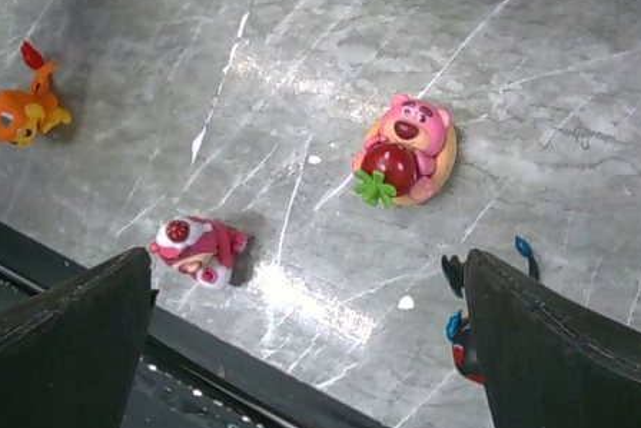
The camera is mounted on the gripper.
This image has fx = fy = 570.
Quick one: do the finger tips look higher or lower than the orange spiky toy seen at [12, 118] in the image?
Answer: lower
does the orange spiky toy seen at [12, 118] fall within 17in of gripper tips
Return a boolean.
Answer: true
